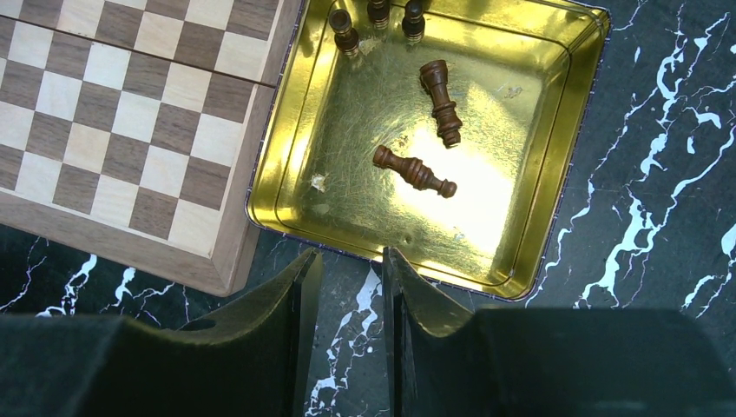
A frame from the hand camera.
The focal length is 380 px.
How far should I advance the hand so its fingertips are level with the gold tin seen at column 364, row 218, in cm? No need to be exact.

roughly 8 cm

